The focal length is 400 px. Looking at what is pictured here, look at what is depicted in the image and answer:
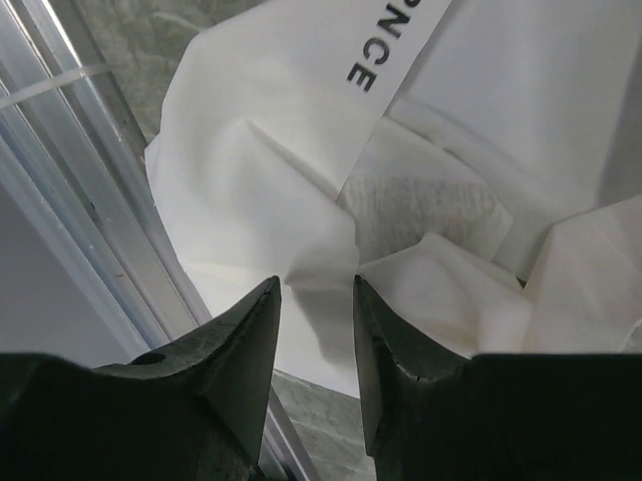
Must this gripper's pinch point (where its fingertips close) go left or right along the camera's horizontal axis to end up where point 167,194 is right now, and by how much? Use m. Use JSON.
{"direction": "left", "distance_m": 0.060}

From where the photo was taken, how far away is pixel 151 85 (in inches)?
5.97

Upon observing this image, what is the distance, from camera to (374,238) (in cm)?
14.1

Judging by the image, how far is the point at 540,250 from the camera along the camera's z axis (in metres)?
0.142

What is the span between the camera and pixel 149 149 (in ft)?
0.541

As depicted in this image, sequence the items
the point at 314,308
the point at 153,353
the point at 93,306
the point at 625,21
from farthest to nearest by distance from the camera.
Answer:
the point at 93,306
the point at 314,308
the point at 625,21
the point at 153,353

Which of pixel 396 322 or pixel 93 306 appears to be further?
pixel 93 306

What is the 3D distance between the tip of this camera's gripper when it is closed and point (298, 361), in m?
0.056

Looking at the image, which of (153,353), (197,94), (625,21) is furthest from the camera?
(197,94)

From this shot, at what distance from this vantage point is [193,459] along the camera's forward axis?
67 mm

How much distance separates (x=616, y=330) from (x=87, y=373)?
118 millimetres

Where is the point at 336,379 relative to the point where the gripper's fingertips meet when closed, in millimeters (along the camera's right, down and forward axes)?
(9, 49, 38)

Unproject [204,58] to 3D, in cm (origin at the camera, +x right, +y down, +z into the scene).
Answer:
(-4.1, -5.9, 12.8)

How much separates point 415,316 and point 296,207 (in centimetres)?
5.9

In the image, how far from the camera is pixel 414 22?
0.361 ft

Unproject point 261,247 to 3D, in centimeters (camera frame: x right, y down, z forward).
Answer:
(-2.7, 0.3, 15.7)

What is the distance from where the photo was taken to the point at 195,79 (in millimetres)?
131

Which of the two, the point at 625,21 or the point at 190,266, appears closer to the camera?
the point at 625,21

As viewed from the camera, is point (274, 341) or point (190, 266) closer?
point (274, 341)

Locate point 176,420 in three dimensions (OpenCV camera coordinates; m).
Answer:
(-0.022, 0.026, 0.055)

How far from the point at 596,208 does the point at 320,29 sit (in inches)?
4.17

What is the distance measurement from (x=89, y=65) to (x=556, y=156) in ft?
0.571

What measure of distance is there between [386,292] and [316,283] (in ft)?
0.104

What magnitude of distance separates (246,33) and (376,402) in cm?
11.3

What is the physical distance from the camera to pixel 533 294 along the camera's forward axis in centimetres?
13.3

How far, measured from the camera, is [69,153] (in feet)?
0.598

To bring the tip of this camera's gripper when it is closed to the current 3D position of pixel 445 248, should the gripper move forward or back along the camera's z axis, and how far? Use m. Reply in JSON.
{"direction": "back", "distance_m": 0.019}
